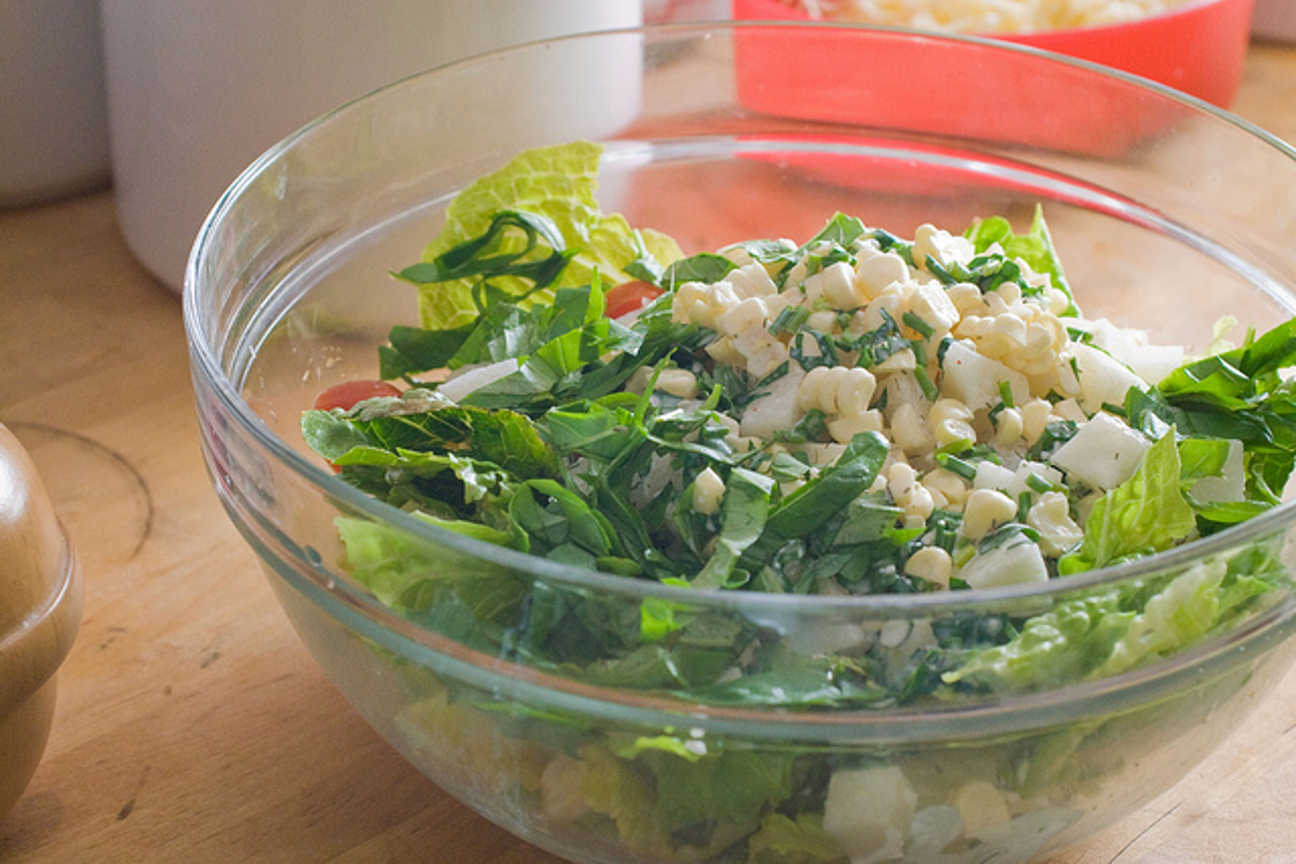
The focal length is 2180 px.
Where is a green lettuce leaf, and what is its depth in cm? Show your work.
Position in the image: (1126, 624)
Edges: (944, 680), (1284, 567)
Size in the image = sqrt((1284 - 944)**2 + (680 - 567)**2) = 358 px
True size ~ 6.8 cm
Depth = focal length * true size / size in the image = 2180 * 6.8 / 358 = 41.4 cm
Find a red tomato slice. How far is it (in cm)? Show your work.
Position in the image: (353, 393)
Edges: (316, 401), (399, 391)
Size in the image = sqrt((399 - 316)**2 + (401 - 391)**2) = 84 px
True size ~ 2.2 cm
Depth = focal length * true size / size in the image = 2180 * 2.2 / 84 = 57.1 cm
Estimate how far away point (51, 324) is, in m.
0.687
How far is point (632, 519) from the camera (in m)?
0.464
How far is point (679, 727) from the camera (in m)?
0.414
